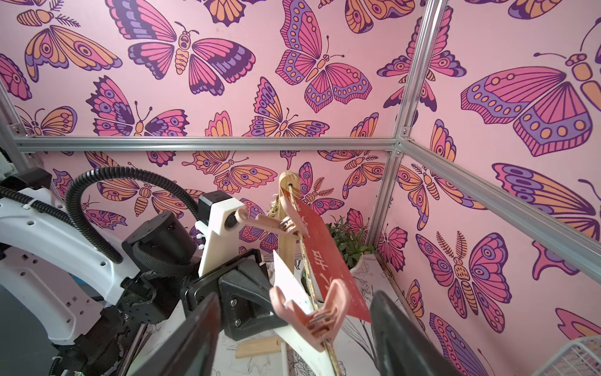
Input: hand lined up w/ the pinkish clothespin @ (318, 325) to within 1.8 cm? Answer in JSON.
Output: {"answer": false}
